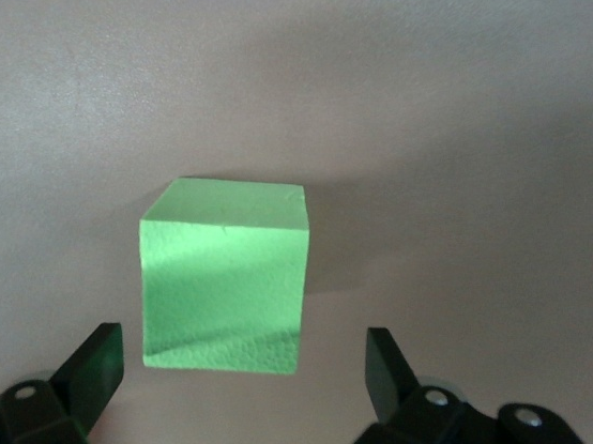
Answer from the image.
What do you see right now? I see a bright green block on a plain greyish surface, with the two black jaws of my gripper at the lower left and lower right.
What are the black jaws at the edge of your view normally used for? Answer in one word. Gripping
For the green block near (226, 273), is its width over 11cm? no
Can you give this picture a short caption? A light green block sits between the tips of a black gripper.
